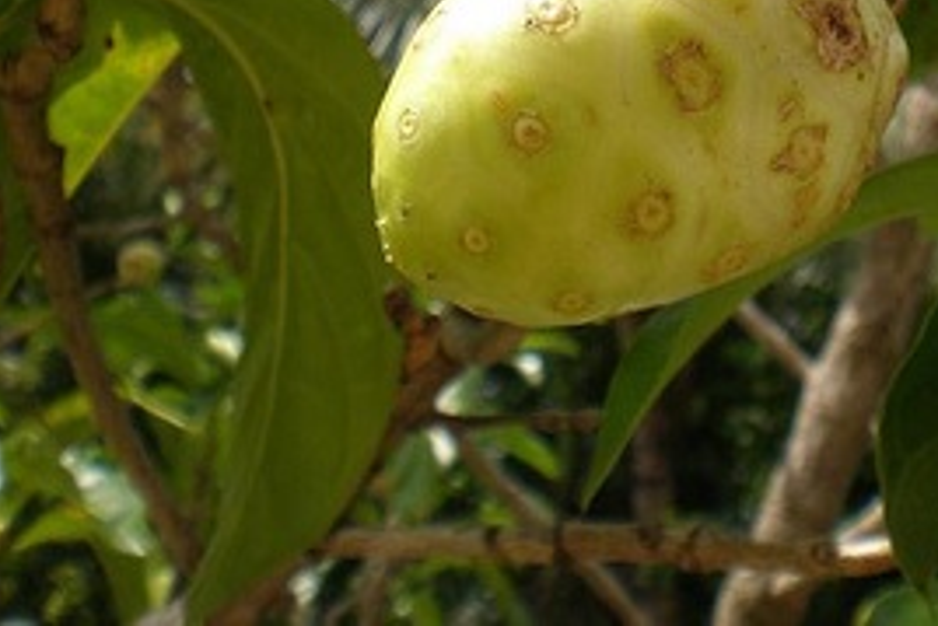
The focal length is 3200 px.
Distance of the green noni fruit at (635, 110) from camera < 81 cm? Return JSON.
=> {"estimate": true}
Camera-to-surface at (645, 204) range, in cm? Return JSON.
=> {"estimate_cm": 46.7}
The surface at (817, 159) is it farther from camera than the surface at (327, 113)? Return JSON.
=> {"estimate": false}
